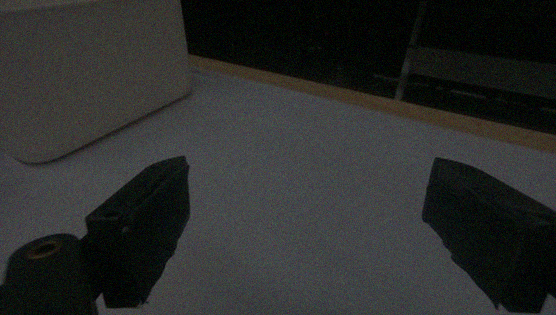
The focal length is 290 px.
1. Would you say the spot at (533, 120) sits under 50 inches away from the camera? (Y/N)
N
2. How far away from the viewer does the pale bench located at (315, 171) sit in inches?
11.9 inches
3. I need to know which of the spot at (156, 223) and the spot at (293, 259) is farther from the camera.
The spot at (293, 259)
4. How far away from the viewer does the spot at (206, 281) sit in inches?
8.1 inches
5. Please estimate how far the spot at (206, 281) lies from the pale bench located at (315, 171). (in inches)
6.0 inches
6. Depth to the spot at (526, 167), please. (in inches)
12.1 inches
